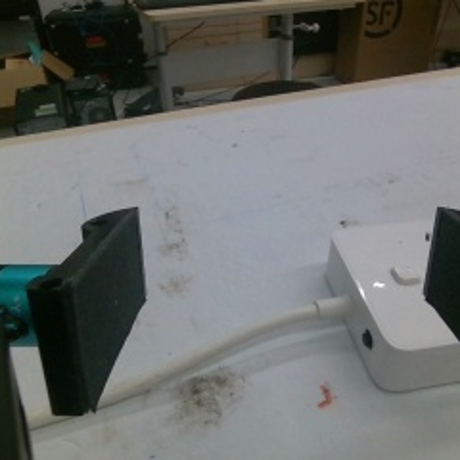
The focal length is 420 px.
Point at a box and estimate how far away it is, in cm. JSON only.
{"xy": [386, 37], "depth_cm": 247.9}
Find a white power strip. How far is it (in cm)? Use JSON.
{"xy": [414, 355], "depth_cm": 17.3}
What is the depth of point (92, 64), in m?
2.541
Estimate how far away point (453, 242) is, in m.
0.098
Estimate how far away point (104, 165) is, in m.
0.377
